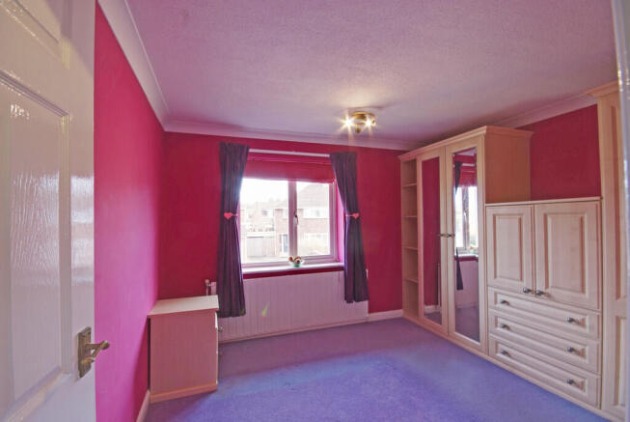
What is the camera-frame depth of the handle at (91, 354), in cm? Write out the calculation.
Edge pixels: (109, 341), (78, 377)
True size across the view ≈ 12.7 cm
Size in the image = √((109 − 78)² + (377 − 341)²) = 48 px
Focal length ≈ 260 px
Distance = focal length × true size ÷ size in the image = 260 × 12.7 ÷ 48 = 68.8 cm
